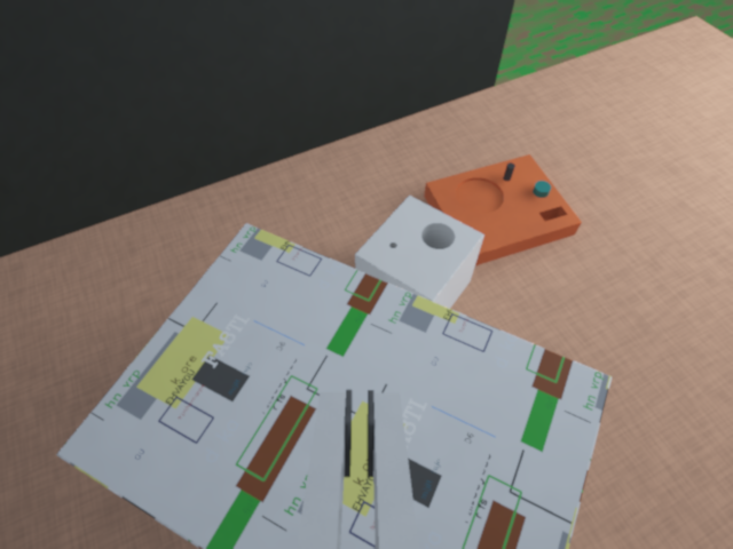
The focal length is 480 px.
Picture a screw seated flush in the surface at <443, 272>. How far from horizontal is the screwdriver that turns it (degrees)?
89°
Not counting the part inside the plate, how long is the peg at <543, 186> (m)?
0.007 meters
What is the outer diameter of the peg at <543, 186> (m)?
0.014 meters
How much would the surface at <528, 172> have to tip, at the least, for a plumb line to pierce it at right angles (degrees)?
0°
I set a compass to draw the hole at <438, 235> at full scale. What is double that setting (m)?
0.023 meters
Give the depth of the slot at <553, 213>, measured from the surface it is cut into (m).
0.012 meters
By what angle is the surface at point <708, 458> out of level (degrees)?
0°
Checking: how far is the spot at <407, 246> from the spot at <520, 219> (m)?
0.121 meters
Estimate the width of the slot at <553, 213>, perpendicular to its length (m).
0.010 meters
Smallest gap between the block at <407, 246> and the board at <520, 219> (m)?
0.007 meters
